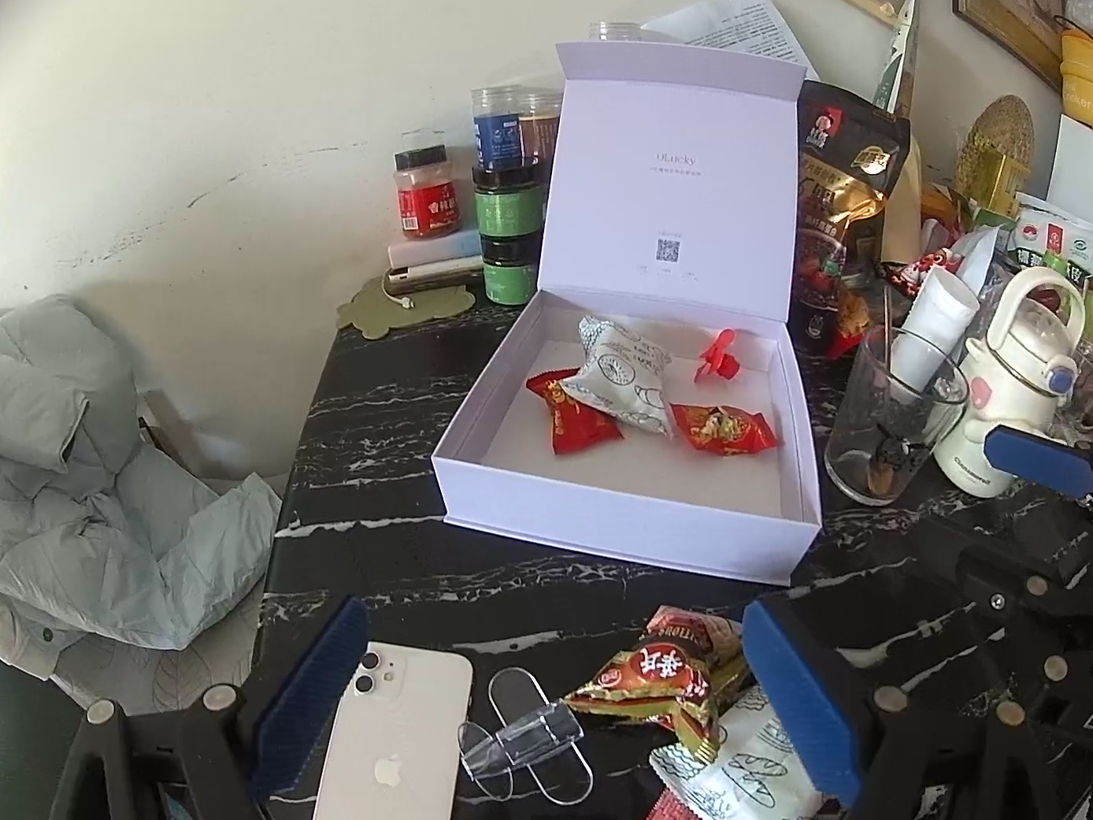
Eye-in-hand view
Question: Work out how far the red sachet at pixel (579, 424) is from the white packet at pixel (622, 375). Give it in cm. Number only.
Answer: 4.8

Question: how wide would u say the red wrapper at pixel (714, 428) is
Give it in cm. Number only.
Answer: 3.6

